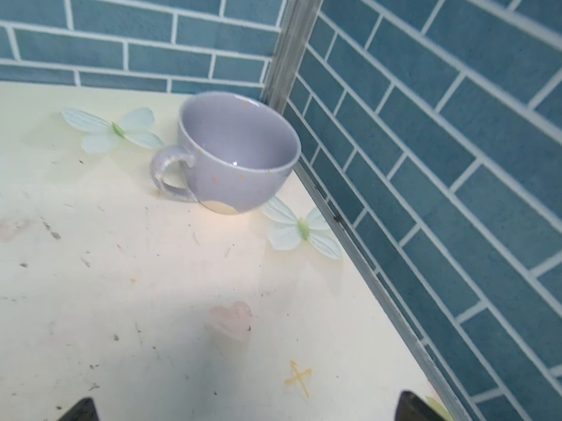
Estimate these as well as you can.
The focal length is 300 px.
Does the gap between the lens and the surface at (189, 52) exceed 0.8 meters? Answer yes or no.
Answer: no
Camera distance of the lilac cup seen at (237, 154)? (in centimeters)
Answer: Depth: 36.1 centimeters.
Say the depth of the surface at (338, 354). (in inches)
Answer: About 10.3 inches.
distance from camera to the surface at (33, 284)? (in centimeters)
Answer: Maybe 20.2 centimeters.
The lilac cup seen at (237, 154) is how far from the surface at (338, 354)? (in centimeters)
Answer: Best guess: 22.5 centimeters.
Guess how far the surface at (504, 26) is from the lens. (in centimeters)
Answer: About 28.5 centimeters.
